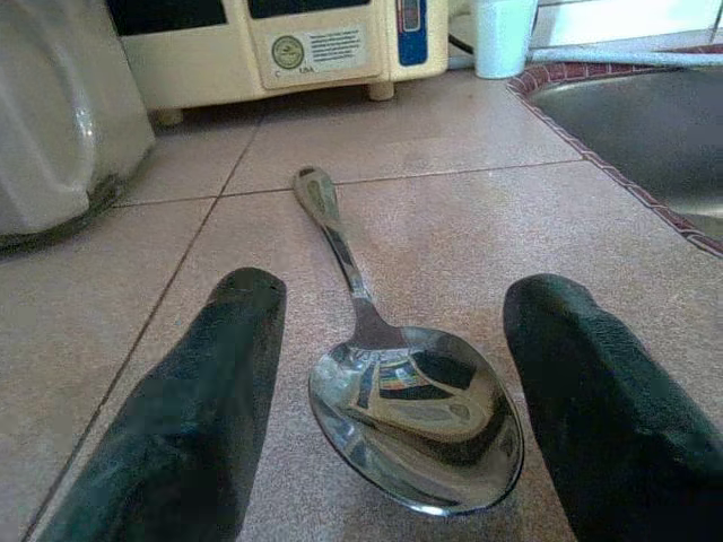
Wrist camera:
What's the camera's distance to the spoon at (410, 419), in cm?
About 10.6 centimetres.

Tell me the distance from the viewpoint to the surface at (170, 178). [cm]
About 25.0 centimetres.

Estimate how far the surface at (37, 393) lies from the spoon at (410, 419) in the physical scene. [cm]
About 11.0 centimetres.

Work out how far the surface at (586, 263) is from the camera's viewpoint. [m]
About 0.156 metres.

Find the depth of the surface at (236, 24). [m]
About 0.265 metres.

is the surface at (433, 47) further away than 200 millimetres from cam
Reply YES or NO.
YES.

